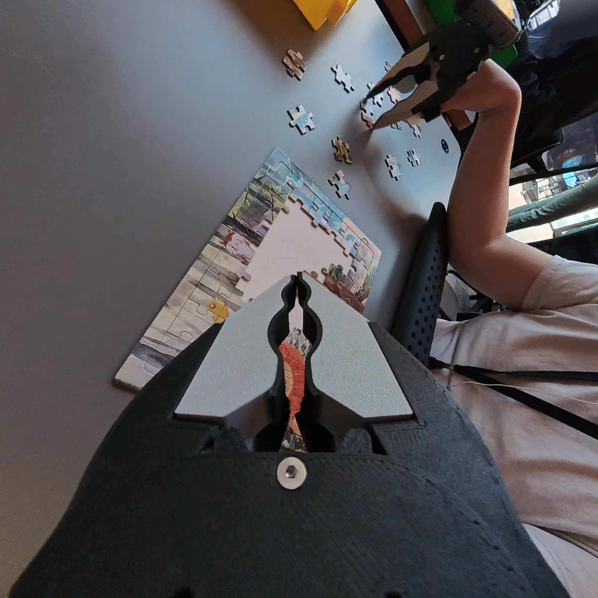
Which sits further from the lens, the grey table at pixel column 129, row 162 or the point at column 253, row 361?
grey table at pixel column 129, row 162
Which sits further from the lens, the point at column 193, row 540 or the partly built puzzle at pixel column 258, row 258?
partly built puzzle at pixel column 258, row 258
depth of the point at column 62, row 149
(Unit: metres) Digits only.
0.193
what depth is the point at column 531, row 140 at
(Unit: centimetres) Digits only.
95.8
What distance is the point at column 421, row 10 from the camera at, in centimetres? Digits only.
57.7
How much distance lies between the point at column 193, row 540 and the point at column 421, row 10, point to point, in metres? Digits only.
0.934
